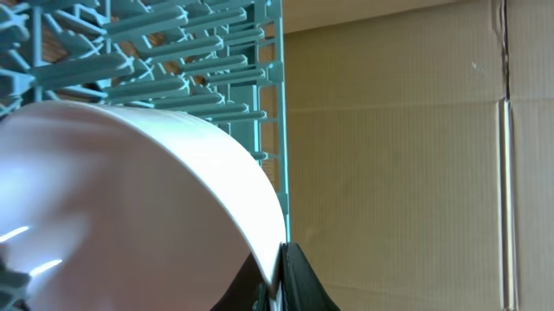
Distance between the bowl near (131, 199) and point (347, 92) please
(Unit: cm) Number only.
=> 56.0
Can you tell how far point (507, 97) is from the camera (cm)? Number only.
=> 51.7
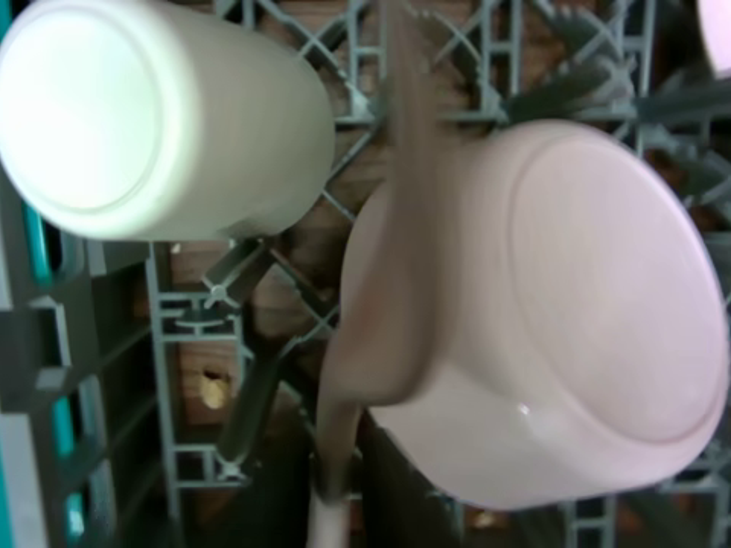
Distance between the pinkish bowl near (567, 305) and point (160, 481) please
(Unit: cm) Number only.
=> 19.1
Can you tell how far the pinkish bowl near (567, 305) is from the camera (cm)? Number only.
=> 11.7
